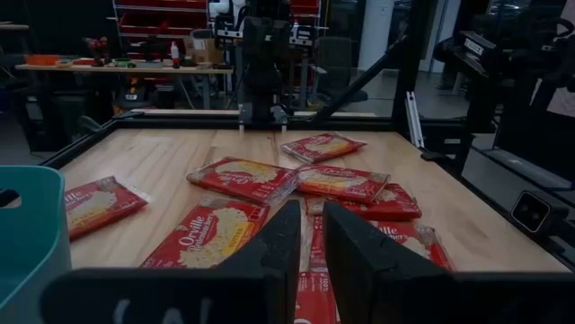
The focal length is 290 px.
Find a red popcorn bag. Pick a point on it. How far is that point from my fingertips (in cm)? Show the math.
Where the fingertips would meet: at (316, 215), depth: about 11.0 cm
Red popcorn bag: at (262, 183), depth: about 46.8 cm
Forward = object depth - fingertip depth = 46.8 - 11.0 = 35.8 cm
Right of the fingertips: about -5.3 cm
Down from the fingertips: about 1.1 cm
Total distance = sqrt(forward^2 + right^2 + down^2) = sqrt(35.8^2 + (-5.3)^2 + 1.1^2) = 36.2 cm
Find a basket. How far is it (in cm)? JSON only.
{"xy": [34, 244], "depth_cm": 28.5}
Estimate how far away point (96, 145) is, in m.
0.605
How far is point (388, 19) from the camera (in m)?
4.698
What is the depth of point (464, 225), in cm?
41.3
